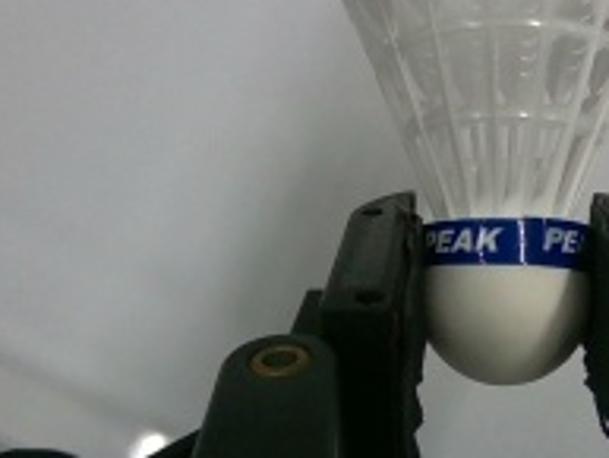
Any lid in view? nope
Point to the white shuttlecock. (506, 121)
